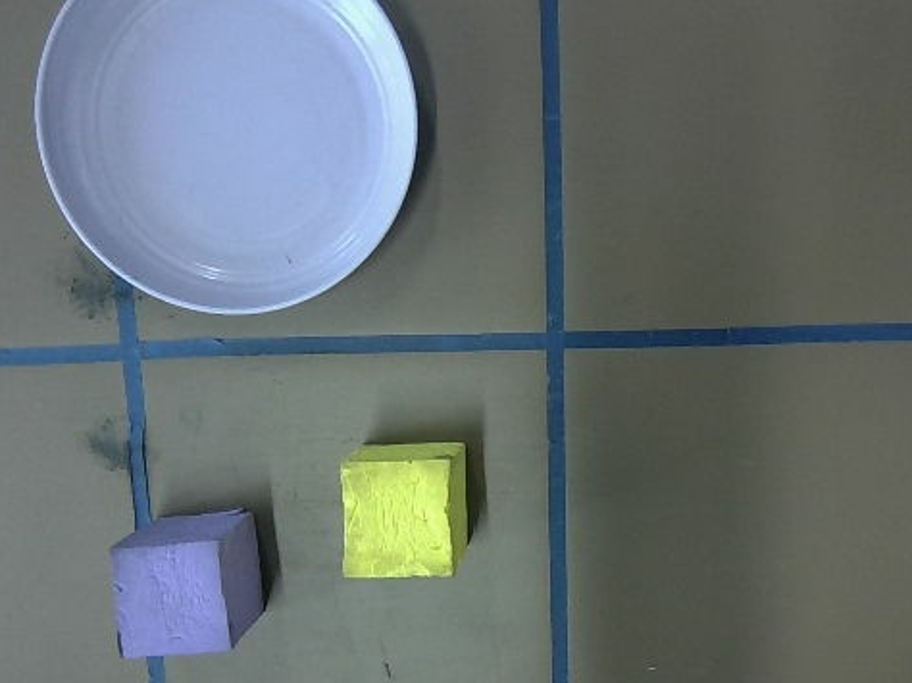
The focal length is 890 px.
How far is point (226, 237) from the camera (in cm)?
49.3
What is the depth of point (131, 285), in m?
0.500
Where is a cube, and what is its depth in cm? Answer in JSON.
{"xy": [405, 491], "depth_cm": 45.8}
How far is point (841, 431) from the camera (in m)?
0.512
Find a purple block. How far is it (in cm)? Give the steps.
Pixel: (185, 572)
Edges: (116, 591), (257, 578)
Span in the image = √((257 - 116)² + (591 - 578)²) = 142 px
True span ≈ 7.3 cm
Depth = focal length · true span / span in the image = 890 · 7.3 / 142 = 45.8 cm
